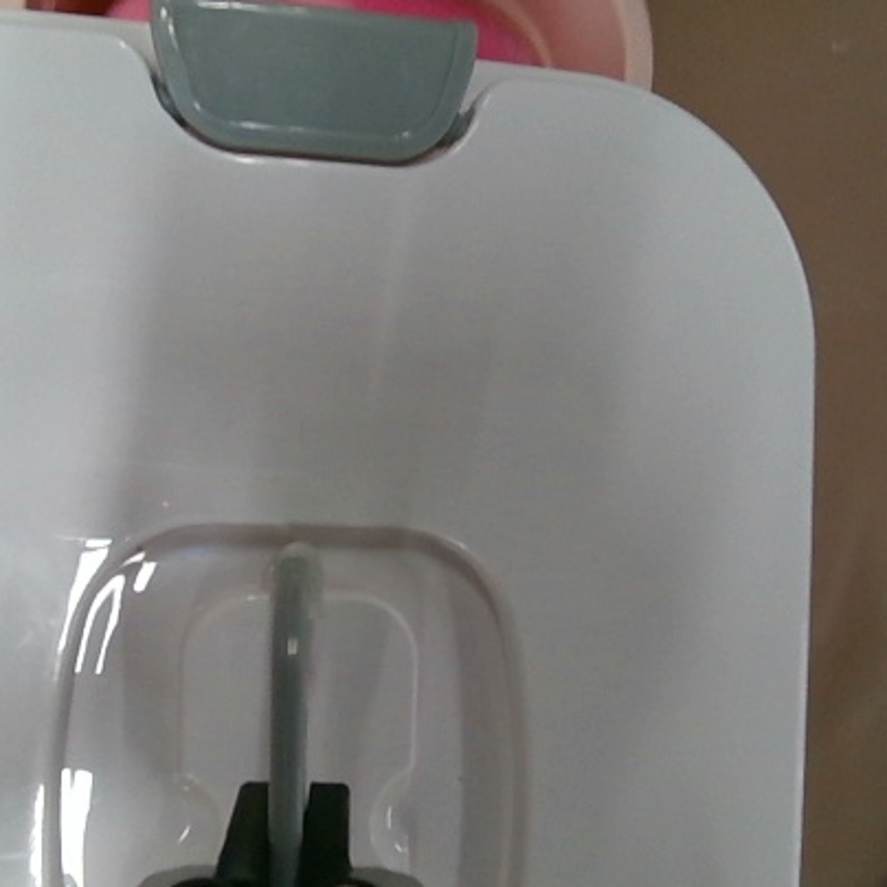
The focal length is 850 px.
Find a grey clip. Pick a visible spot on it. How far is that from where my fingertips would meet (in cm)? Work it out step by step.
Where the fingertips would meet: at (291, 836), depth ≈ 16.4 cm
Grey clip: at (262, 77), depth ≈ 16.3 cm
Ahead = object depth - fingertip depth = 16.3 - 16.4 = -0.1 cm
Right of the fingertips ≈ -0.6 cm
Down from the fingertips ≈ -14.6 cm
Distance = sqrt(ahead^2 + right^2 + down^2) = sqrt((-0.1)^2 + (-0.6)^2 + (-14.6)^2) = 14.6 cm
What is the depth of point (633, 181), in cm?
18.1
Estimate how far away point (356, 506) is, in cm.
18.6
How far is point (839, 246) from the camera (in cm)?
52.6
